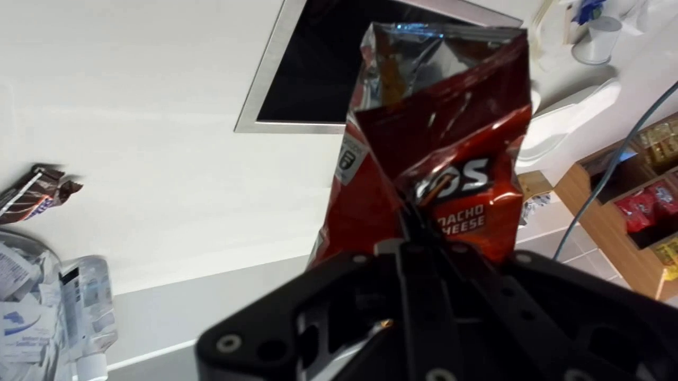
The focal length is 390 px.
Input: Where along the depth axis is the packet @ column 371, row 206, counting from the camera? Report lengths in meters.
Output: 0.156m
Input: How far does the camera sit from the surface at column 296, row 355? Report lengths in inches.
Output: 3.4in
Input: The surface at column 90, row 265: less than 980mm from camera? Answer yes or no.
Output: yes
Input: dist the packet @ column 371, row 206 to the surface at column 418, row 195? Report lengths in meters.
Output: 0.019m
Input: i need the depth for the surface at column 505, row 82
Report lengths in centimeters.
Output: 14.1cm
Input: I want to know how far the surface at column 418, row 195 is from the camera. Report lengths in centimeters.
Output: 15.0cm
